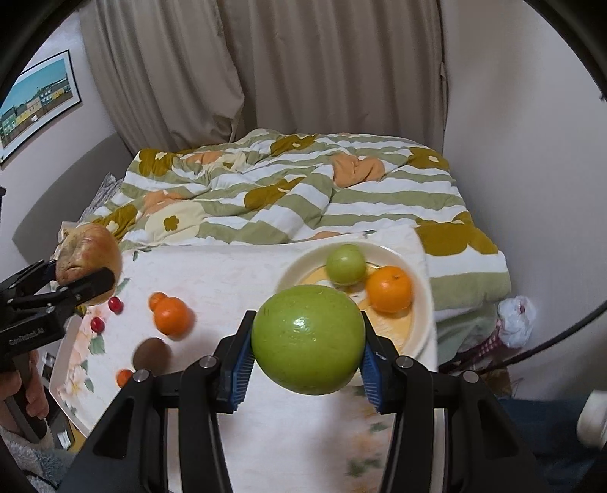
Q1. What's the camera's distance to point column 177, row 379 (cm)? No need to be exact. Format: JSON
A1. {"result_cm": 7}

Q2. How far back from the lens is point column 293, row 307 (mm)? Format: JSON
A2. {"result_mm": 88}

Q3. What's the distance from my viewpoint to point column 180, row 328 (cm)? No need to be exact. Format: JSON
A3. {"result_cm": 28}

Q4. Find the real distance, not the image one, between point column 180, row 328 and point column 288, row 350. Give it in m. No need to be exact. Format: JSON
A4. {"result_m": 0.27}

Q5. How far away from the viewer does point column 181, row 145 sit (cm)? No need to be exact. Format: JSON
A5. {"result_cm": 122}

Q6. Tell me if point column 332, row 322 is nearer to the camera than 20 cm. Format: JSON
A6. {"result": true}

